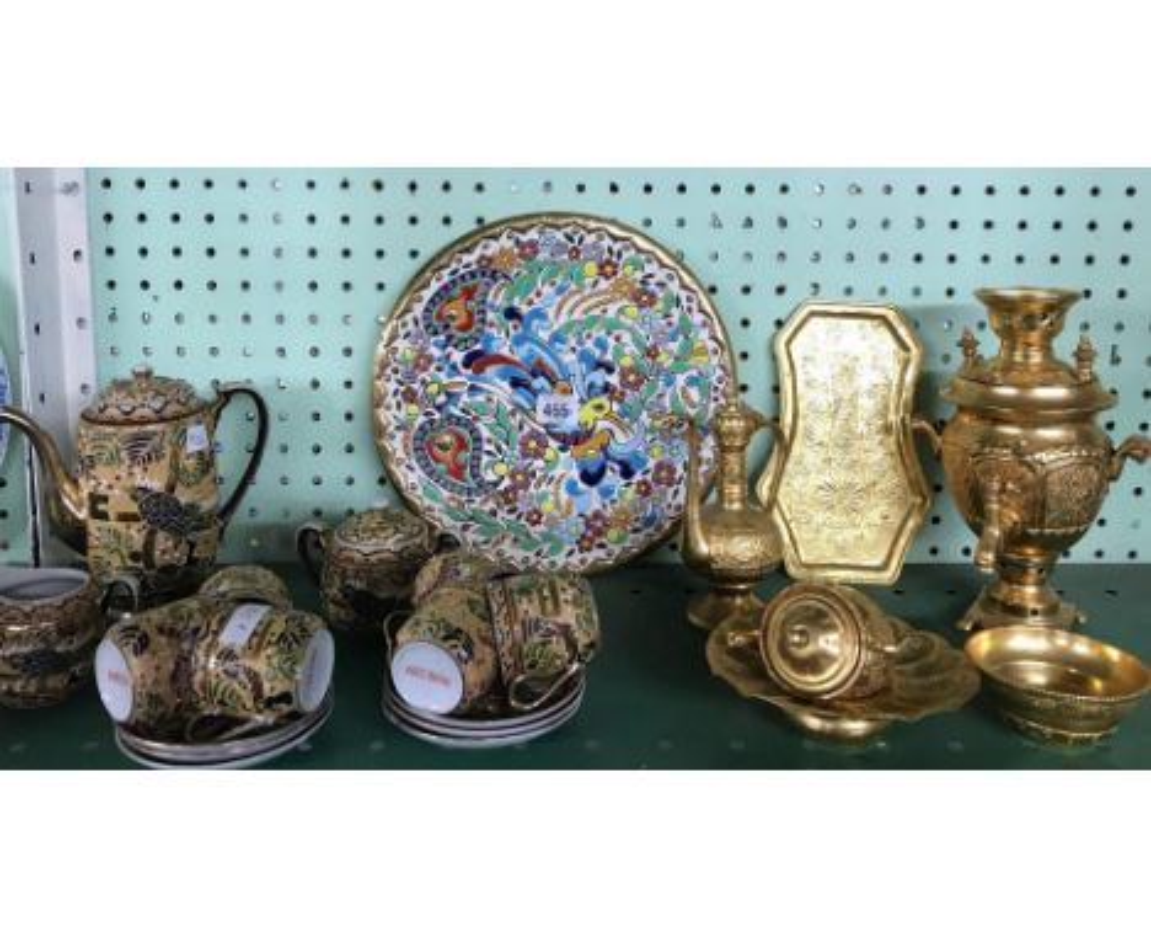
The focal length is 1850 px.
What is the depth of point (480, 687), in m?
1.094
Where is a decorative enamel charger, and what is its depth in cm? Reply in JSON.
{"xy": [549, 390], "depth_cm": 131.6}
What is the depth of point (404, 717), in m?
1.108
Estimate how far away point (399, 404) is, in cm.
132.0
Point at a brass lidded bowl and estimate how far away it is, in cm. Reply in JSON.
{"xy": [825, 641], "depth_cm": 112.9}
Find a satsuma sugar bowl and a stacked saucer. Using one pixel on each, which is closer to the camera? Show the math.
Satsuma sugar bowl: at (365, 562), depth ≈ 121.4 cm
Stacked saucer: at (225, 744), depth ≈ 106.1 cm
Comparison: 106.1 < 121.4
Closer to the camera: stacked saucer
